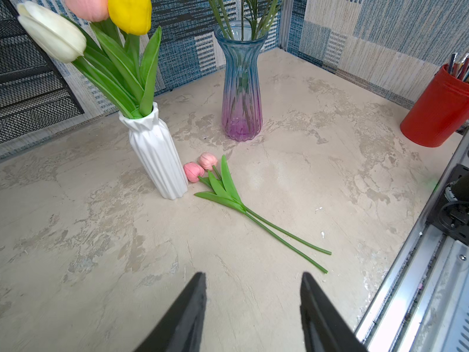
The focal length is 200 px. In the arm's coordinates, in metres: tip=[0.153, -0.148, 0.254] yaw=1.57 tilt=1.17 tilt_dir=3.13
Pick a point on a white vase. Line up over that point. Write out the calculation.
White vase: at (151, 141)
Where the gripper would land: (253, 327)
Offset right in the picture ≈ -0.149 m
Offset up in the picture ≈ 0.195 m
Picture right, in the arm's axes = (cos(yaw), sin(yaw)) = (cos(1.57), sin(1.57)) = (0.001, 1.000)
Picture up, in the arm's axes = (-sin(yaw), cos(yaw)) = (-1.000, 0.001)
Move = offset right * picture right + offset up * picture up = -0.149 * (0.001, 1.000) + 0.195 * (-1.000, 0.001) = (-0.195, -0.149) m
New position = tip + move = (0.153, -0.148) + (-0.195, -0.149) = (-0.042, -0.297) m
Distance to move = sqrt((-0.195)^2 + (-0.149)^2) = 0.245 m
Lined up already (within 0.02 m)? 0.245 >= 0.02, so no
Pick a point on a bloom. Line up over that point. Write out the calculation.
Bloom: at (55, 34)
Where the gripper would land: (253, 327)
Offset right in the picture ≈ -0.163 m
Offset up in the picture ≈ 0.162 m
Picture right, in the arm's axes = (cos(yaw), sin(yaw)) = (cos(1.57), sin(1.57)) = (0.001, 1.000)
Picture up, in the arm's axes = (-sin(yaw), cos(yaw)) = (-1.000, 0.001)
Move = offset right * picture right + offset up * picture up = -0.163 * (0.001, 1.000) + 0.162 * (-1.000, 0.001) = (-0.162, -0.163) m
New position = tip + move = (0.153, -0.148) + (-0.162, -0.163) = (-0.009, -0.311) m
Distance to move = sqrt((-0.162)^2 + (-0.163)^2) = 0.230 m
Lined up already (within 0.02 m)? 0.230 >= 0.02, so no
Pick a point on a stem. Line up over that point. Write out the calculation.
Stem: at (249, 210)
Where the gripper would land: (253, 327)
Offset right in the picture ≈ -0.008 m
Offset up in the picture ≈ 0.171 m
Picture right, in the arm's axes = (cos(yaw), sin(yaw)) = (cos(1.57), sin(1.57)) = (0.001, 1.000)
Picture up, in the arm's axes = (-sin(yaw), cos(yaw)) = (-1.000, 0.001)
Move = offset right * picture right + offset up * picture up = -0.008 * (0.001, 1.000) + 0.171 * (-1.000, 0.001) = (-0.171, -0.008) m
New position = tip + move = (0.153, -0.148) + (-0.171, -0.008) = (-0.018, -0.156) m
Distance to move = sqrt((-0.171)^2 + (-0.008)^2) = 0.171 m
Lined up already (within 0.02 m)? 0.171 >= 0.02, so no
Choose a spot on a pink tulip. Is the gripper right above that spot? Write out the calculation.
Pink tulip: at (94, 12)
Where the gripper would land: (253, 327)
Offset right in the picture ≈ -0.137 m
Offset up in the picture ≈ 0.184 m
Picture right, in the arm's axes = (cos(yaw), sin(yaw)) = (cos(1.57), sin(1.57)) = (0.001, 1.000)
Picture up, in the arm's axes = (-sin(yaw), cos(yaw)) = (-1.000, 0.001)
Move = offset right * picture right + offset up * picture up = -0.137 * (0.001, 1.000) + 0.184 * (-1.000, 0.001) = (-0.184, -0.137) m
New position = tip + move = (0.153, -0.148) + (-0.184, -0.137) = (-0.031, -0.285) m
Distance to move = sqrt((-0.184)^2 + (-0.137)^2) = 0.229 m
Lined up (within 0.02 m)? 0.229 >= 0.02, so no
